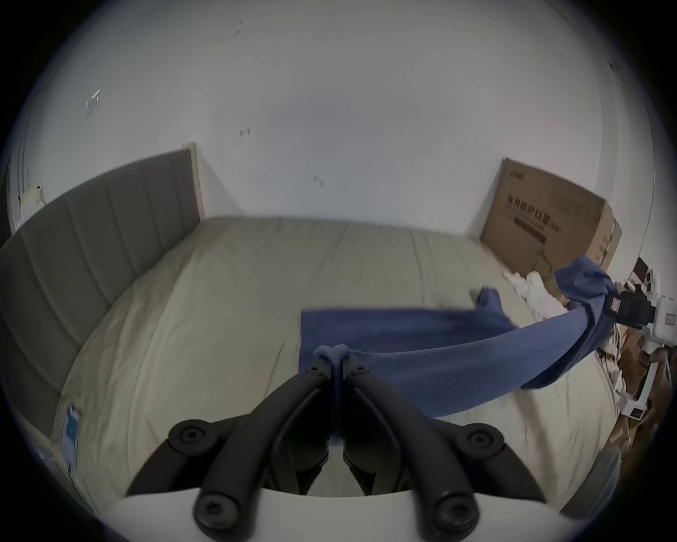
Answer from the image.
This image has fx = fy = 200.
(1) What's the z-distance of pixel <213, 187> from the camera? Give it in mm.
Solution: Approx. 784 mm.
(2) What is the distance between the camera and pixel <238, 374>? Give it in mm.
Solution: Approx. 279 mm.
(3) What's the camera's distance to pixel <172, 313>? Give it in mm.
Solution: Approx. 351 mm.
